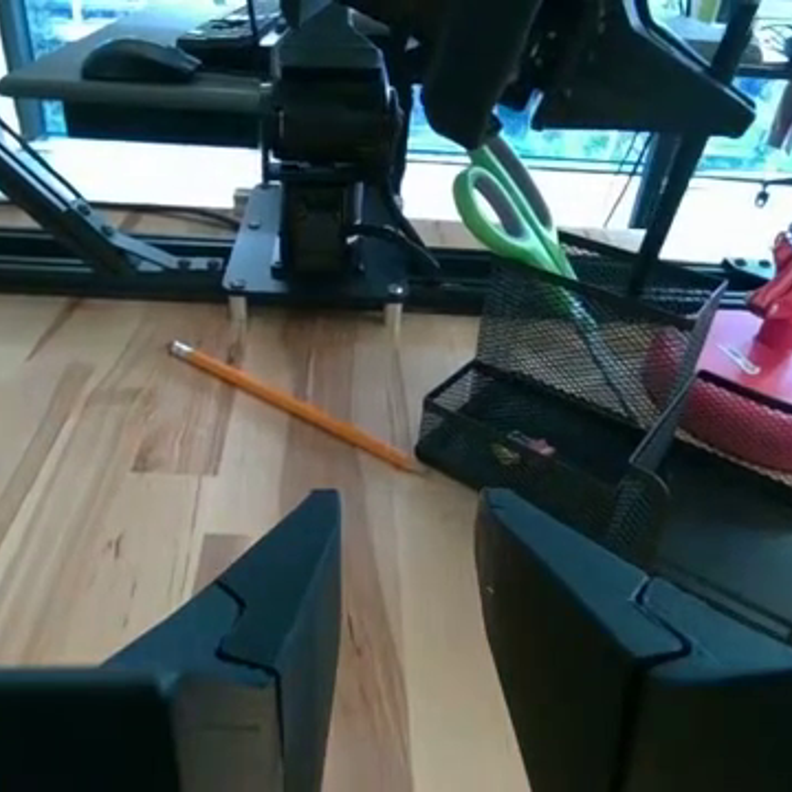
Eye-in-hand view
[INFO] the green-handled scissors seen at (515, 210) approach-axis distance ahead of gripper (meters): 0.26
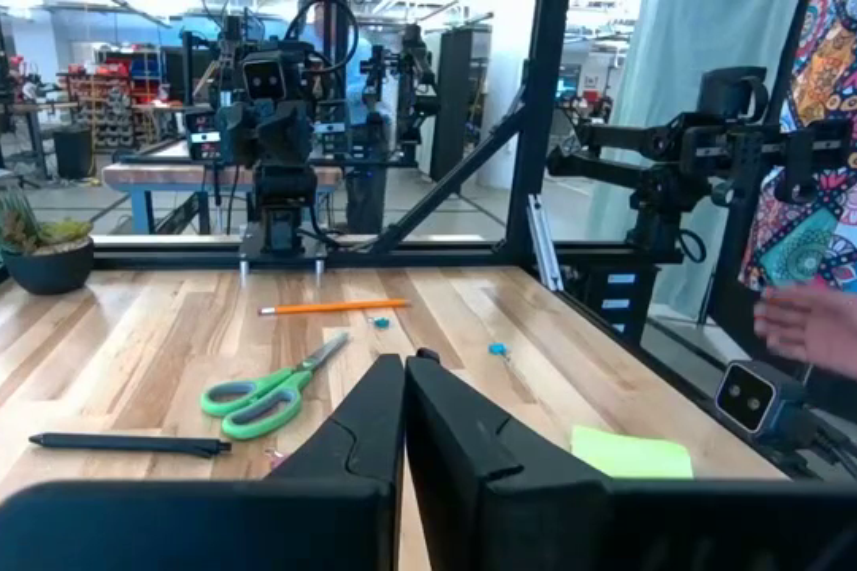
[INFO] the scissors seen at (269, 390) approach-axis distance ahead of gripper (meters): 0.29
